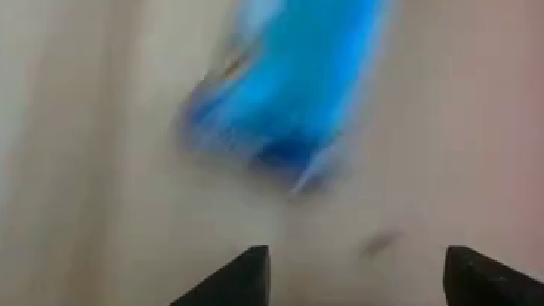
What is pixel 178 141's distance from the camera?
0.113 m

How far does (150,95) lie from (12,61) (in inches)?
1.14

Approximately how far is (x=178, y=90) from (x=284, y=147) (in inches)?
1.12

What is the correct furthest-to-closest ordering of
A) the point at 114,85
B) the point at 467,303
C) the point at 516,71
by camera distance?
the point at 516,71
the point at 114,85
the point at 467,303

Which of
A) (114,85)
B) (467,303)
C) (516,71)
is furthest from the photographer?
(516,71)

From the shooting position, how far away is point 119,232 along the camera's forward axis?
10.7 cm

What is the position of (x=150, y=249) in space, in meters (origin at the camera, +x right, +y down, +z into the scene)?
(-0.027, 0.021, 0.107)

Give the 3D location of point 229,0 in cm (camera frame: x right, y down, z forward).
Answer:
(-1.0, -3.8, 12.2)

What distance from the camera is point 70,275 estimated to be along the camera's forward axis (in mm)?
103

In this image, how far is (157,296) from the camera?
0.332 ft

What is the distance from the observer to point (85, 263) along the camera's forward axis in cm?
10.4

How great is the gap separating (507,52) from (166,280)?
11.4 cm

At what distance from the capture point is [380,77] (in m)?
0.127

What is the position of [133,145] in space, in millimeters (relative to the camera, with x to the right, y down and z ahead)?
(-31, -1, 111)

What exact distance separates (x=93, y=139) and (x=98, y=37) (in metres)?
0.024

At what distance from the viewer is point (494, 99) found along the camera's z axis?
0.439 feet

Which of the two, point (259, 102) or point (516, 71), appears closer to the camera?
point (259, 102)

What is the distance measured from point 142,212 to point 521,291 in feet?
0.258

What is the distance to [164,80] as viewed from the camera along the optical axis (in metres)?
0.115

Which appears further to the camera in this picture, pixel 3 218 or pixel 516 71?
pixel 516 71

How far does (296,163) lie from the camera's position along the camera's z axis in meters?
0.118
